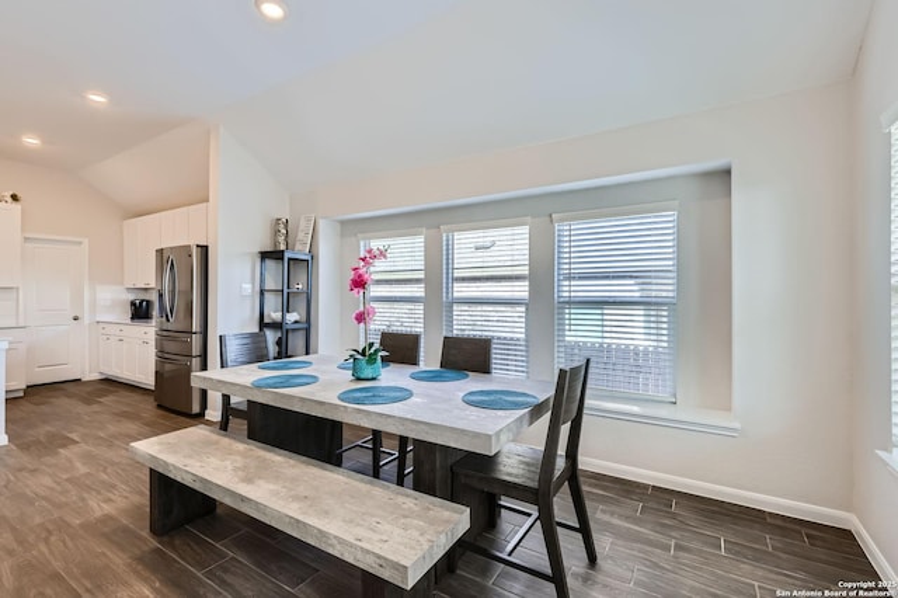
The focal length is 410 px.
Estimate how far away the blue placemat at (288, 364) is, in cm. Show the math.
Endpoints: (258, 365), (311, 364)
Real size ~ 38.6 cm
Size in the image = sqrt((311 - 258)**2 + (365 - 364)**2) = 53 px
Depth = focal length * real size / size in the image = 410 * 38.6 / 53 = 298.6 cm
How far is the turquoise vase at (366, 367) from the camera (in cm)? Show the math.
Endpoints: (351, 367), (381, 367)
Real size ~ 18.3 cm
Size in the image = 381 - 351 = 30 px
Depth = focal length * real size / size in the image = 410 * 18.3 / 30 = 250.1 cm
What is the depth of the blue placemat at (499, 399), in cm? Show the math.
Endpoints: (462, 399), (538, 399)
Real size ~ 38.3 cm
Size in the image = 538 - 462 = 76 px
Depth = focal length * real size / size in the image = 410 * 38.3 / 76 = 206.6 cm
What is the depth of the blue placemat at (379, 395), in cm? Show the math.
Endpoints: (338, 396), (412, 394)
Real size ~ 38.7 cm
Size in the image = sqrt((412 - 338)**2 + (396 - 394)**2) = 74 px
Depth = focal length * real size / size in the image = 410 * 38.7 / 74 = 214.4 cm
